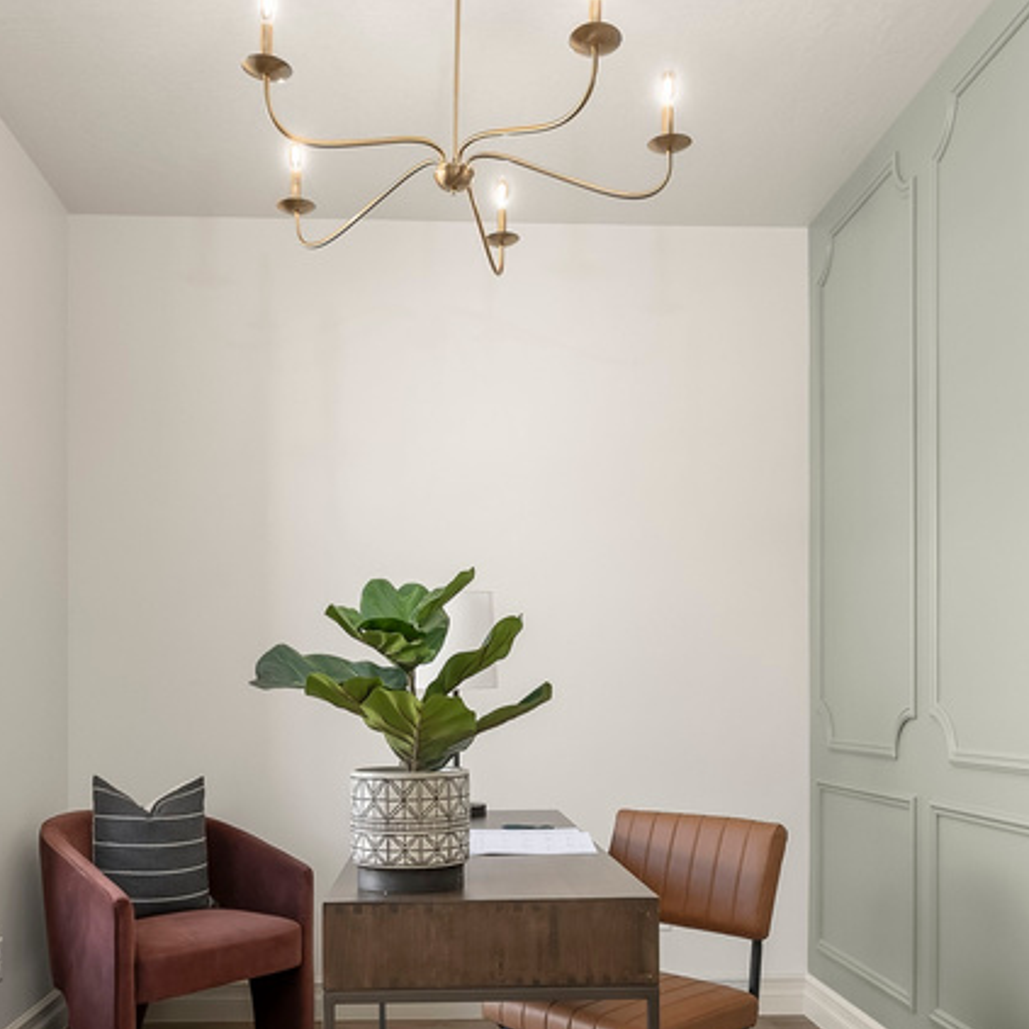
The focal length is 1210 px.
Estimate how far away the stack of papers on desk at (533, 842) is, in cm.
251.2
